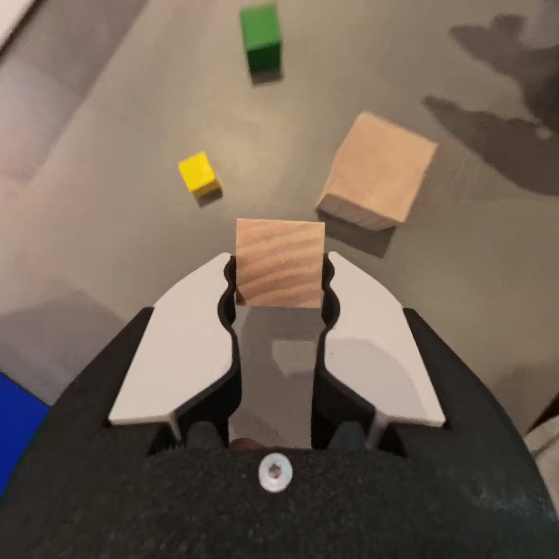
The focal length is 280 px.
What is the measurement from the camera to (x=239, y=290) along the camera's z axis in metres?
0.12

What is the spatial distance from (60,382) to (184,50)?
27.5cm

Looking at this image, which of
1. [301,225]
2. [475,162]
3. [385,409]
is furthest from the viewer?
[475,162]

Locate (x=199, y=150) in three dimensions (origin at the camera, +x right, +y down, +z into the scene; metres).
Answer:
(-0.062, -0.099, 0.215)

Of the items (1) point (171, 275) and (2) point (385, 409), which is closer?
(2) point (385, 409)

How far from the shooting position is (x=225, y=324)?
89 millimetres

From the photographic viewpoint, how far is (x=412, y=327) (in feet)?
0.28

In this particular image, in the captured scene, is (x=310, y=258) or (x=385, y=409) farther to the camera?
(x=310, y=258)

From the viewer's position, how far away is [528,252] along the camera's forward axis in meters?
0.22

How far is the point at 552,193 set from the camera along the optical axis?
0.719 feet

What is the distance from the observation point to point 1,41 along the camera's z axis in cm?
20.3

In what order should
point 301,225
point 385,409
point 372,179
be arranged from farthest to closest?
1. point 372,179
2. point 301,225
3. point 385,409

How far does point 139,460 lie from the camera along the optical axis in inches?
2.14

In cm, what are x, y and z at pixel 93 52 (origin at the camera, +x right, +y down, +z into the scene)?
(-13.8, -16.9, 20.8)

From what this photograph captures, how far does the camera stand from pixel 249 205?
0.716 ft

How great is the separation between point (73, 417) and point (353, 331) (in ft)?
0.24

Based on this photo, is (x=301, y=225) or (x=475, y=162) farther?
(x=475, y=162)

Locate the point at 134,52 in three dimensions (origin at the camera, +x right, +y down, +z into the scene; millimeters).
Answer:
(-108, -170, 209)

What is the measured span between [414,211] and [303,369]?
0.503ft

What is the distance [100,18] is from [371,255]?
0.27 meters

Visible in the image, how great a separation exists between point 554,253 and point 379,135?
18.1cm

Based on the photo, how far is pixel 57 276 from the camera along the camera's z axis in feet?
0.72

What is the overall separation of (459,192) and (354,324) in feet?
0.64
